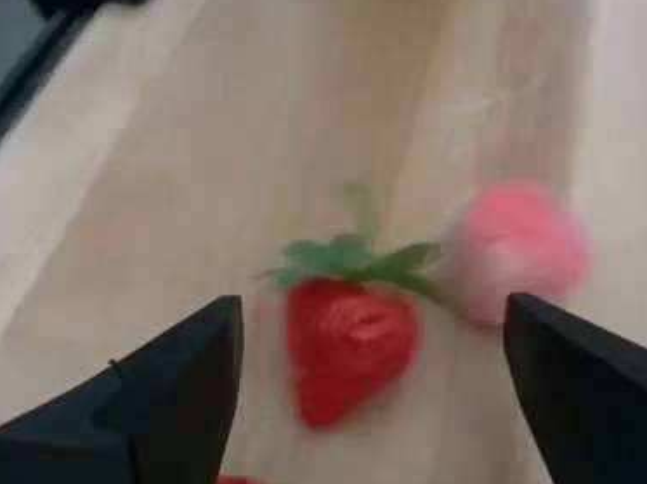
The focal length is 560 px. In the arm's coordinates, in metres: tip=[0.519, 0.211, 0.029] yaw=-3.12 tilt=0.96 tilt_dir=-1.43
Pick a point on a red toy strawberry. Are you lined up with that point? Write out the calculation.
Red toy strawberry: pixel (352, 323)
Spot straight below the gripper: (379, 350)
Offset right in the picture ≈ -0.005 m
Offset up in the picture ≈ 0.006 m
Picture right, in the arm's axes = (cos(yaw), sin(yaw)) = (cos(-3.12), sin(-3.12)) = (-1.000, -0.022)
Picture up, in the arm's axes = (-sin(yaw), cos(yaw)) = (0.022, -1.000)
Move = offset right * picture right + offset up * picture up = -0.005 * (-1.000, -0.022) + 0.006 * (0.022, -1.000) = (0.005, -0.006) m
Target = tip + move = (0.519, 0.211) + (0.005, -0.006) = (0.524, 0.205) m
Distance to move = sqrt(0.005^2 + (-0.006)^2) = 0.008 m
Lined up (within 0.02 m)? 0.008 < 0.02, so yes
